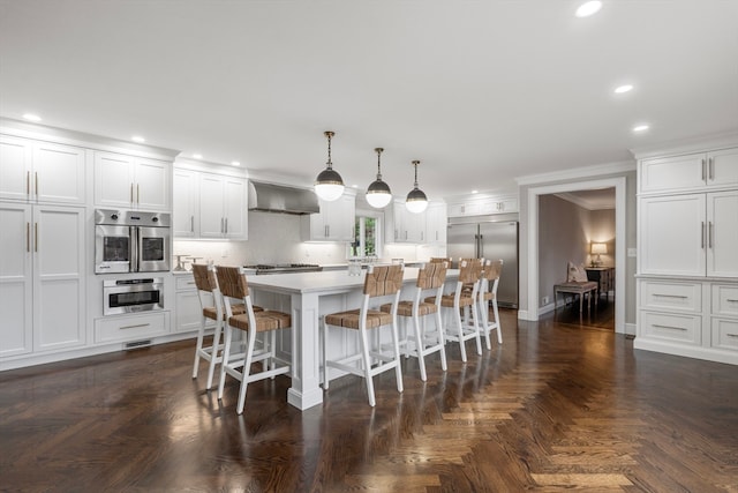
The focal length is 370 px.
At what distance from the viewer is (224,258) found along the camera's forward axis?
18.1 ft

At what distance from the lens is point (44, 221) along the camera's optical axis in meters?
3.65

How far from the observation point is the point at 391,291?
2906 millimetres

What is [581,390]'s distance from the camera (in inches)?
117

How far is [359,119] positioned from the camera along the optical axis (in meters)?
3.38

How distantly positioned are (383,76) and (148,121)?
2.34m

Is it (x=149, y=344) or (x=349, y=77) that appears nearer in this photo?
(x=349, y=77)

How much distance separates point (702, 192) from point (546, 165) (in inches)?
68.1

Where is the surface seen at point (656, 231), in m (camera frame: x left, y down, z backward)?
(-3.30, -0.17, -4.27)

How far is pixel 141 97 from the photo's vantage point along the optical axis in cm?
293

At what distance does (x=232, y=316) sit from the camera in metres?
2.86

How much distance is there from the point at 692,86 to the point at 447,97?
1747mm

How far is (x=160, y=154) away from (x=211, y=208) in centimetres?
98

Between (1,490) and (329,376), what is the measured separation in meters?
1.96

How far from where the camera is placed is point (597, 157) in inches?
188

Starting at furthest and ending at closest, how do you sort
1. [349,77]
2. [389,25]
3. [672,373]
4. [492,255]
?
[492,255]
[672,373]
[349,77]
[389,25]

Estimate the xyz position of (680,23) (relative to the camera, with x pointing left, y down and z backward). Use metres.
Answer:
(-1.64, -1.17, -1.96)

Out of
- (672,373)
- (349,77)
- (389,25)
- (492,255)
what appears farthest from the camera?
(492,255)

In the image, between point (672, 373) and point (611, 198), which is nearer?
point (672, 373)

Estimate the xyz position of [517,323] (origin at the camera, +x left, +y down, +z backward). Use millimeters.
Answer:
(-2238, 1167, -5629)

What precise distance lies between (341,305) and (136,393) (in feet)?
5.72

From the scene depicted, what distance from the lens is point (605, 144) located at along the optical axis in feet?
13.8

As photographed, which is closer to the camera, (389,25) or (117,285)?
(389,25)
